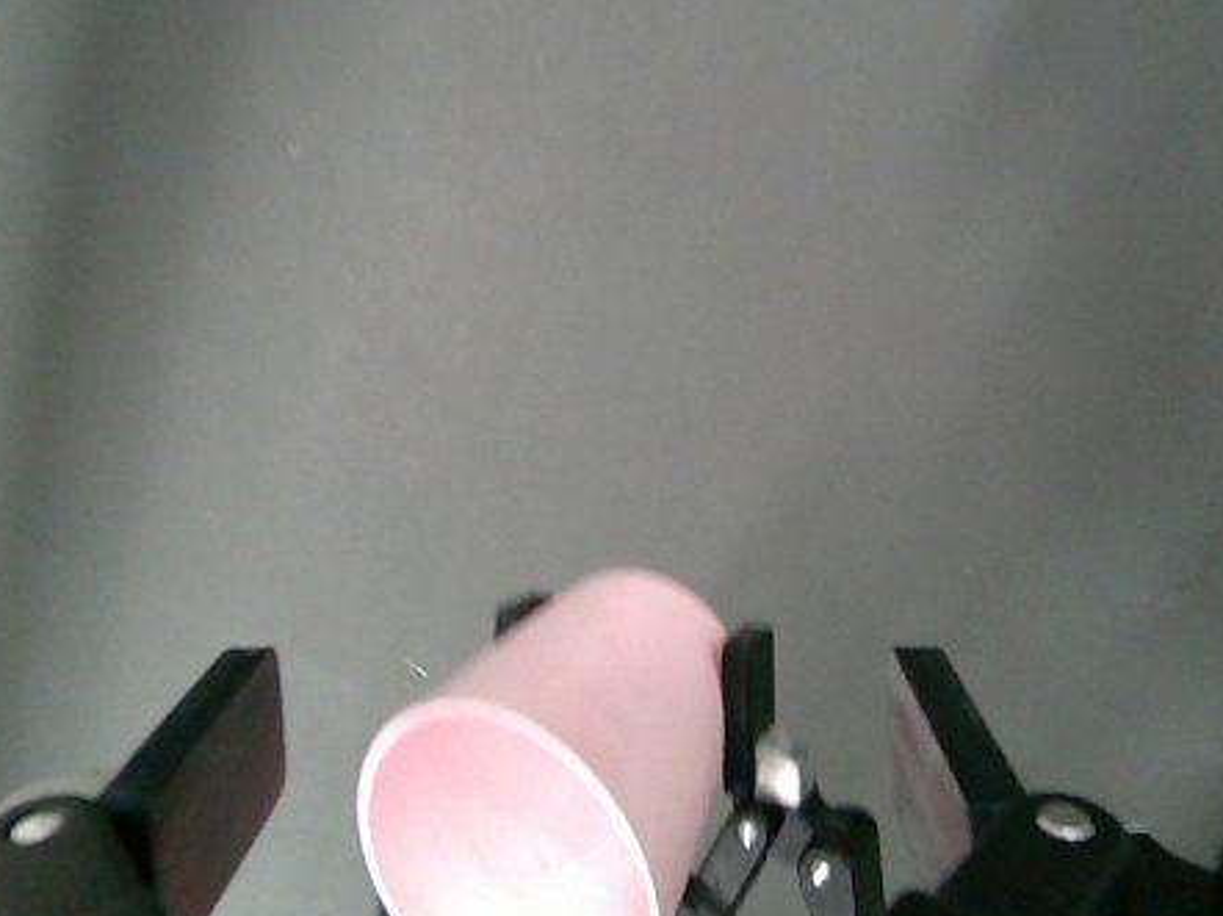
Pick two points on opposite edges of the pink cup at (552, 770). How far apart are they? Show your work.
Real size: about 8.4 cm
Edges: (363, 770), (718, 770)
Size in pixels = 718 - 363 = 355 px
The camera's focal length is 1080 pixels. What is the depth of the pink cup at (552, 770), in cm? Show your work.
Distance from the camera = focal length * real size / size in pixels = 1080 * 8.4 / 355 = 25.6 cm
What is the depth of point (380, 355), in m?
0.664
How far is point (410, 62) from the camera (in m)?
0.593
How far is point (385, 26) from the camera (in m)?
0.587
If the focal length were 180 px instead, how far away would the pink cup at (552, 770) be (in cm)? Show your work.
Distance from the camera = focal length * real size / size in pixels = 180 * 8.4 / 355 = 4.3 cm
